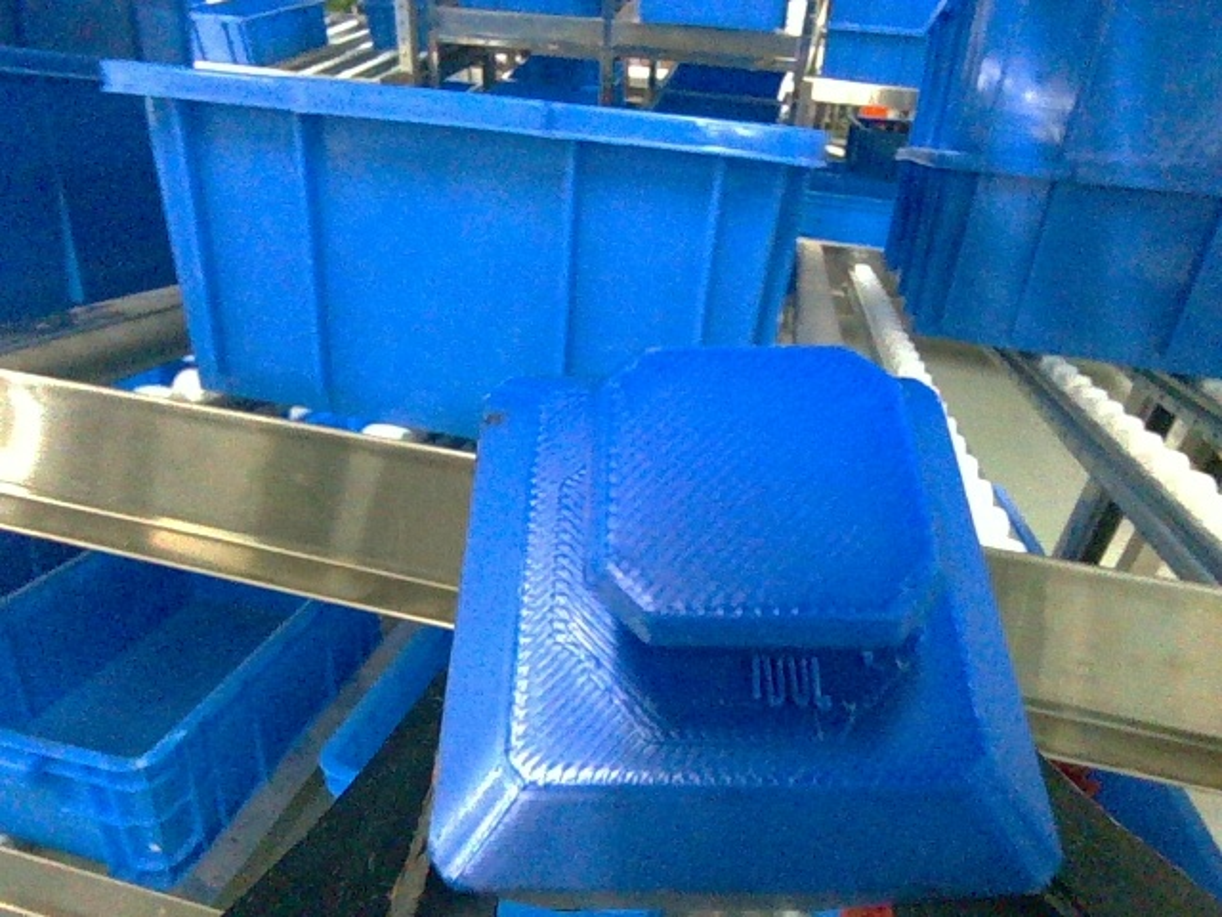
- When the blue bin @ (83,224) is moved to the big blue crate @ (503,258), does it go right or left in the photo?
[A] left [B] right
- [B] right
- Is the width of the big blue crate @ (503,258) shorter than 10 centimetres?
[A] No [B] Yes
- [A] No
